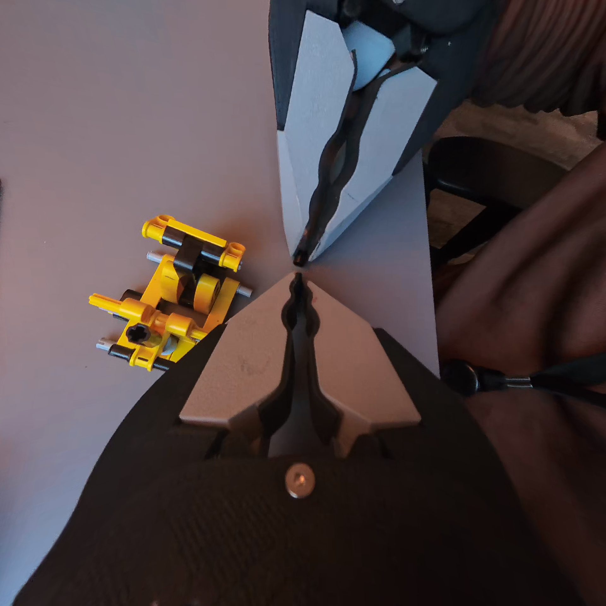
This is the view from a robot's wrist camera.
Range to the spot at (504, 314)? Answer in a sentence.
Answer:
The spot at (504, 314) appears at a camera distance of 21.5 cm.
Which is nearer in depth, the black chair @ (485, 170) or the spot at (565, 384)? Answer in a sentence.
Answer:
Between the black chair @ (485, 170) and the spot at (565, 384), the one more in the foreground is the spot at (565, 384).
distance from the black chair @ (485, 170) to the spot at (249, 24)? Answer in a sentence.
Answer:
The actual distance between the black chair @ (485, 170) and the spot at (249, 24) is close to 29.2 cm.
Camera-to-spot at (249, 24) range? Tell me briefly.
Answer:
The scene depth at the spot at (249, 24) is 19.7 cm.
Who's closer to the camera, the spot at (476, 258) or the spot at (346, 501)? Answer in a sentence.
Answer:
In the comparison between the spot at (476, 258) and the spot at (346, 501), the closer to the camera is the spot at (346, 501).
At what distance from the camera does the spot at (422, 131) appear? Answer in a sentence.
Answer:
Looking through the camera, the spot at (422, 131) is about 12.4 cm away.
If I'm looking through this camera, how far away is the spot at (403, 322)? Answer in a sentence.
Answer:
Seen from the camera, the spot at (403, 322) lies at a depth of 17.1 cm.
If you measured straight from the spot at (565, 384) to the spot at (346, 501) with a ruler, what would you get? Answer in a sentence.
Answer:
The distance of the spot at (565, 384) from the spot at (346, 501) is about 20.1 cm.
